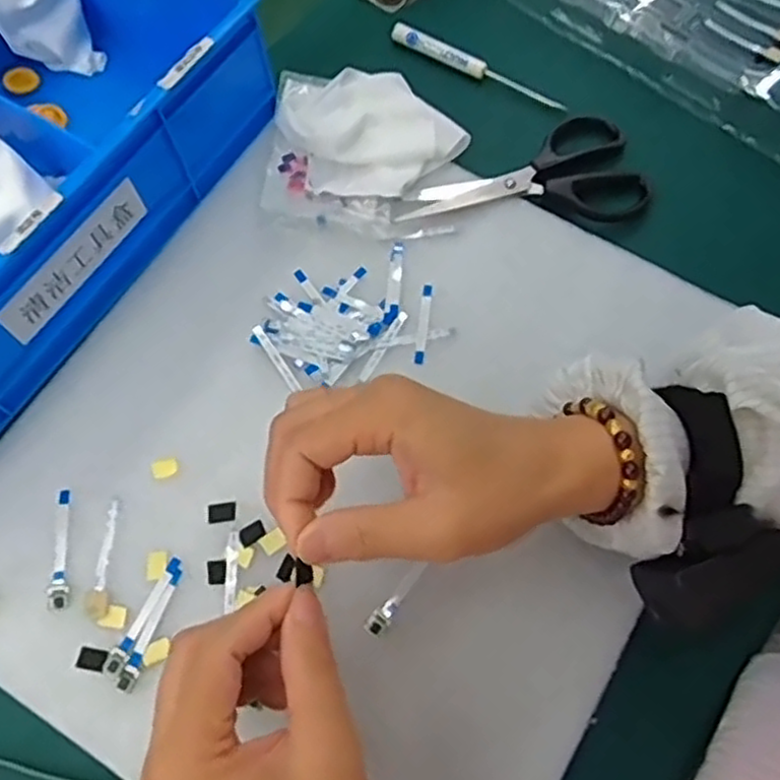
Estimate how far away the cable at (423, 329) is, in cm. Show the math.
Endpoints: (428, 284), (419, 364)
Real size ≈ 4.6 cm
Apparent size = √((428 - 419)² + (364 - 284)²) = 81 px
Focal length ≈ 730 px
Distance from the camera = focal length · real size / apparent size = 730 · 4.6 / 81 = 41.5 cm
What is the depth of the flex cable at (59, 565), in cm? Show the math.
Endpoints: (59, 491), (58, 610)
Real size ≈ 6.0 cm
Apparent size = √((59 - 58)² + (610 - 491)²) = 119 px
Distance from the camera = focal length · real size / apparent size = 730 · 6.0 / 119 = 36.8 cm
